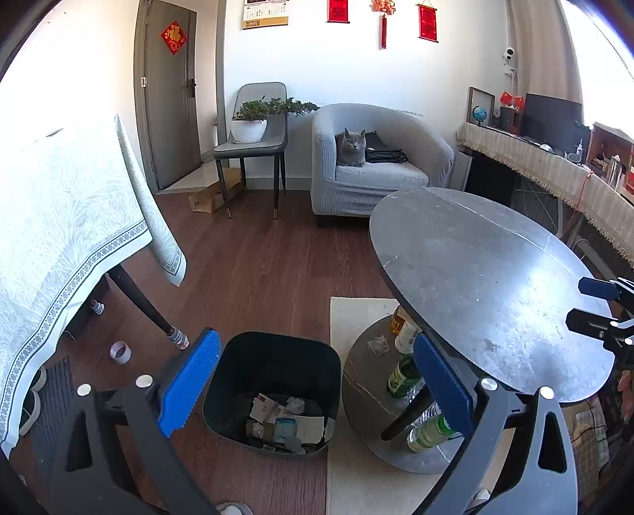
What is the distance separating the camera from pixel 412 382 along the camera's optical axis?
42.2cm

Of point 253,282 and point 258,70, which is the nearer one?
point 253,282

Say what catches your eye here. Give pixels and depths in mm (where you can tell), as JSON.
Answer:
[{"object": "potted plant", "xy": [250, 119], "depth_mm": 1128}, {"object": "small crumpled scrap", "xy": [377, 344], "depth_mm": 604}, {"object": "pale cloth", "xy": [60, 238]}, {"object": "black trash bin", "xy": [274, 359], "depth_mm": 500}, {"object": "tape roll", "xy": [120, 351], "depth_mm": 625}, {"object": "grey cat", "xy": [351, 147], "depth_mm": 1009}]

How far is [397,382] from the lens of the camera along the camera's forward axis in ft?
1.460

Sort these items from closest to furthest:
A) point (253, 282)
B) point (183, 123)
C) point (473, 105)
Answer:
point (253, 282)
point (473, 105)
point (183, 123)

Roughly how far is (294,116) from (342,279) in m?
1.146

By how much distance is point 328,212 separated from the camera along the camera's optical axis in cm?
121.3

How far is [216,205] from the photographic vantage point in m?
1.514

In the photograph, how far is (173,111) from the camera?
1787 mm

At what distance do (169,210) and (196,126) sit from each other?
4.458 feet

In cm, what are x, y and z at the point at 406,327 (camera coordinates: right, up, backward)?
(21.7, -15.3, -53.4)

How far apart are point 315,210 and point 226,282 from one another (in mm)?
572

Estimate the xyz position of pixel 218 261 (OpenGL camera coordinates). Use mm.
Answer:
(-457, 5, -1089)

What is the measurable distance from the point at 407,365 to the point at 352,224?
1042 mm

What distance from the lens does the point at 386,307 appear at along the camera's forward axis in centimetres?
88.2

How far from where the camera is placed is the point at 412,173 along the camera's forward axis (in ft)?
3.552

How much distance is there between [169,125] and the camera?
180.0 centimetres

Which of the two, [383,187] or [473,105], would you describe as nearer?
[383,187]
